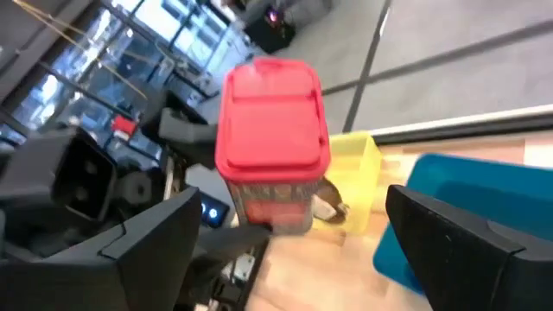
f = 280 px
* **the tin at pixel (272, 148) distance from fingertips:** 1.0 inches
